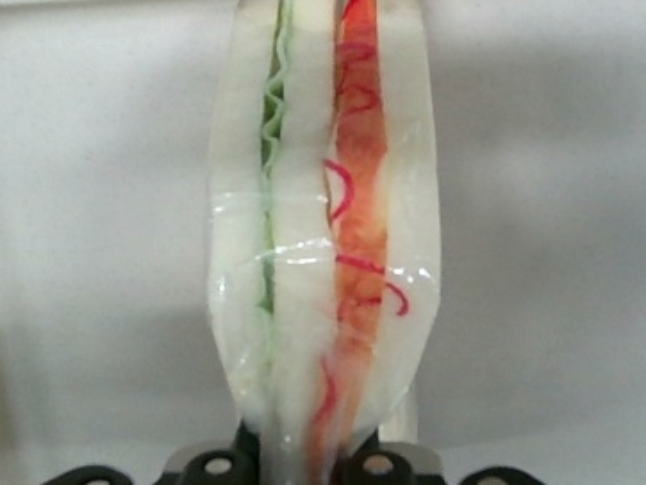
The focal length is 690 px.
how far is it point (616, 444) to the sandwich located at (322, 216)
Answer in inches. Roughly is fine. Tell me briefly.

6 inches or so.

Depth of point (213, 170) from the viewer? Answer in inches. Roughly is fine. Tell me briefly.

It's about 6 inches away.

For this image, determine the depth of the sandwich located at (322, 216). Answer in inches. Roughly is fine. Tell me briefly.

The depth is 6 inches.

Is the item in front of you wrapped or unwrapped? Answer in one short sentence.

It is wrapped in clear plastic.

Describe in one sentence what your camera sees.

A wrapped white-bread sandwich with green and orange-red fillings is seen up close against a pale grey surface, with black gripper parts at the bottom edge.

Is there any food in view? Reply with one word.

Yes

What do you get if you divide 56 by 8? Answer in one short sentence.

56 divided by 8 is 7.

